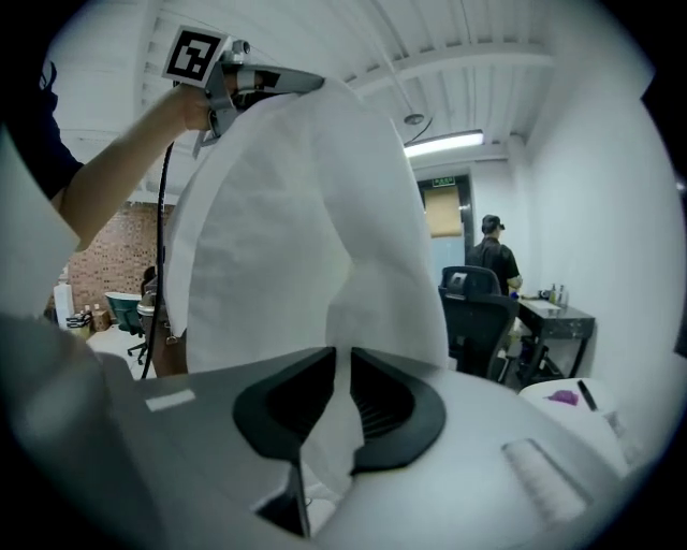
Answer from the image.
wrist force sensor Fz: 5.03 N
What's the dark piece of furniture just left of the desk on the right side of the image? Black office chair
Which sits further from the lens, the surface at 456,213 or the surface at 443,148? The surface at 456,213
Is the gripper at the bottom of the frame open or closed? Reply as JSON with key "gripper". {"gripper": "closed"}
i need the depth for the surface at 495,277
[metres] 0.58 m
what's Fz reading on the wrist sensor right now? 5.03 N
Determine whether the person at 494,255 is located at a distance greater than 0.54 m from the camera. Yes or no? Yes
So which is further, the surface at 439,181 or the surface at 479,324? The surface at 439,181
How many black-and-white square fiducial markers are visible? Just one
